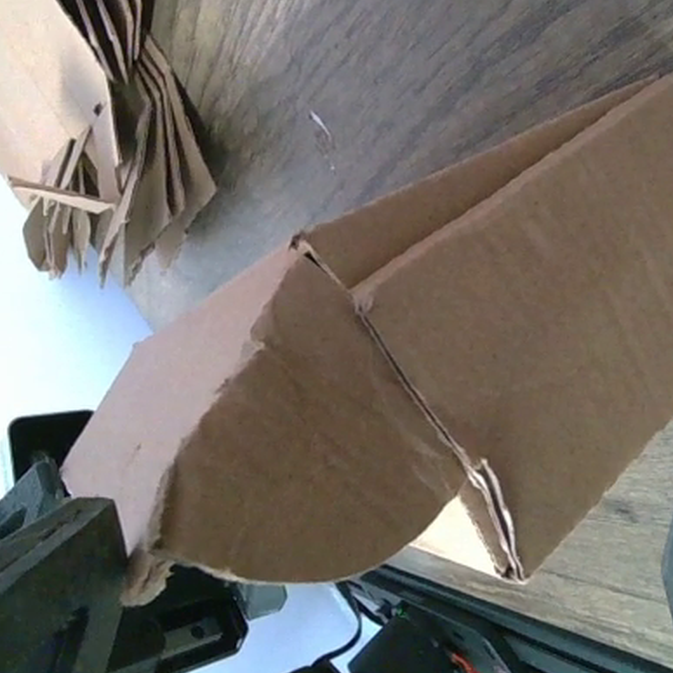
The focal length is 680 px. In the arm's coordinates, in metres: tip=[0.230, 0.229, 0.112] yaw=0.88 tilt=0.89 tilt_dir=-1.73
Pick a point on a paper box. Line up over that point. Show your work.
Paper box: at (437, 374)
Going straight down, the gripper lands at: (493, 449)
Gap right in the picture: about -0.009 m
Gap up in the picture: about 0.014 m
Picture right, in the arm's axes = (cos(yaw), sin(yaw)) = (cos(0.88), sin(0.88)) = (0.637, 0.771)
Picture up, in the arm's axes = (-sin(yaw), cos(yaw)) = (-0.771, 0.637)
Move = gap right * picture right + gap up * picture up = -0.009 * (0.637, 0.771) + 0.014 * (-0.771, 0.637) = (-0.017, 0.002) m
New position = tip + move = (0.230, 0.229) + (-0.017, 0.002) = (0.213, 0.231) m
Distance to move = sqrt((-0.017)^2 + 0.002^2) = 0.017 m
Lined up before the move (within 0.02 m)? 0.017 < 0.02, so yes
